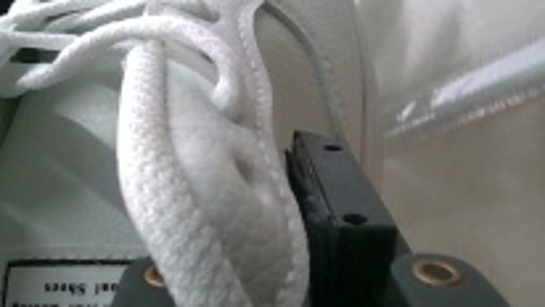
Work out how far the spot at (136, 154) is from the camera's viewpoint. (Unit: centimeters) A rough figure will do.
About 7 centimeters
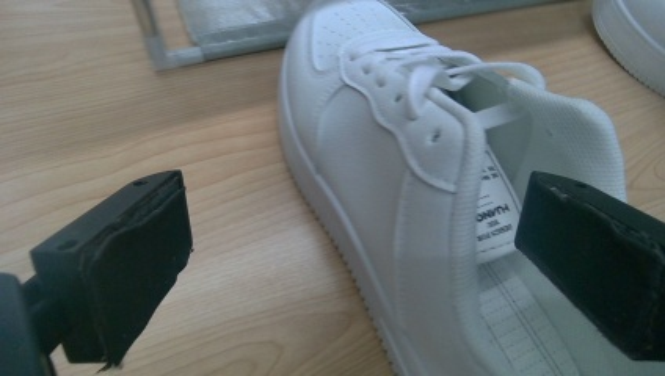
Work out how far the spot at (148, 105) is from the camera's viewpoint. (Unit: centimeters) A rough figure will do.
About 22 centimeters
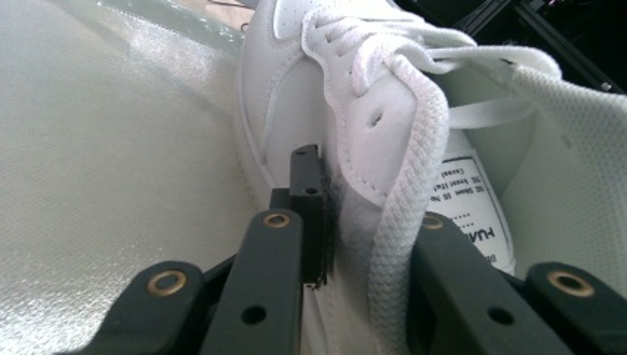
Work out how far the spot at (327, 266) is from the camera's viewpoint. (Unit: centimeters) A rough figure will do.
About 9 centimeters
